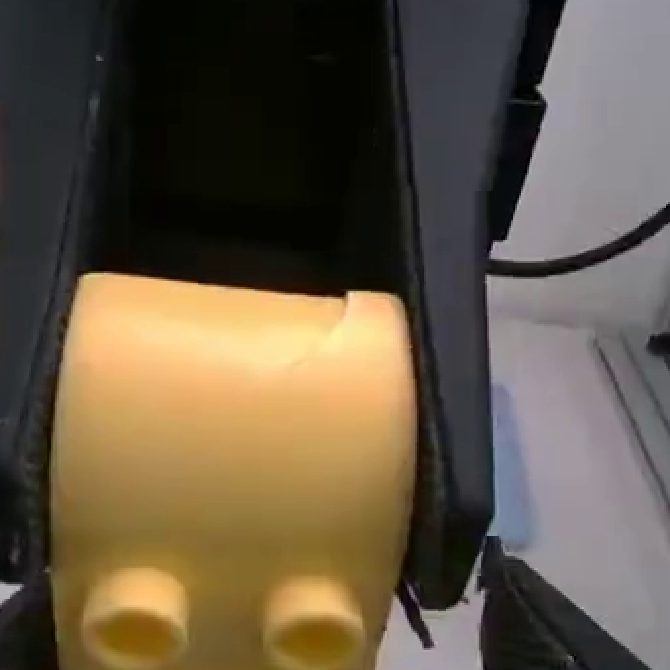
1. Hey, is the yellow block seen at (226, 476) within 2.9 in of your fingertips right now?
yes
